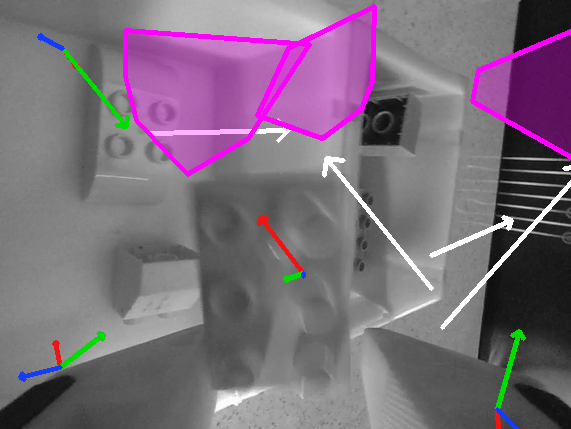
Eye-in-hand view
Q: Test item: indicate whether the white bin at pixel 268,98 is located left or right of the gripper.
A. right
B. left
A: B.
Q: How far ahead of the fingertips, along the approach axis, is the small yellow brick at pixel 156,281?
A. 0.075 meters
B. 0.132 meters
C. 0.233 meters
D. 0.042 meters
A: D.
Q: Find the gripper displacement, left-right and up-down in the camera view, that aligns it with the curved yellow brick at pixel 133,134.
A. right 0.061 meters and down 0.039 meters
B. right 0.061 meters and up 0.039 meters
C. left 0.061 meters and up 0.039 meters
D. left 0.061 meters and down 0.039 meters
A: C.
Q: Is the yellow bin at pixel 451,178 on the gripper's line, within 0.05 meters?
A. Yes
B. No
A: B.
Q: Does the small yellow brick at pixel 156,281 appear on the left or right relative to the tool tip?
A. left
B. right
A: A.
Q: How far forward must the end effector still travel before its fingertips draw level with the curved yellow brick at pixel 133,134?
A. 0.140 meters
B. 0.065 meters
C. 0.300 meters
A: B.
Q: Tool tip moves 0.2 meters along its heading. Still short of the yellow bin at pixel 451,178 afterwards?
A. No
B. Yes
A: A.
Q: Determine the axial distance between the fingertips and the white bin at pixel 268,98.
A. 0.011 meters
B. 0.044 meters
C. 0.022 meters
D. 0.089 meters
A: D.
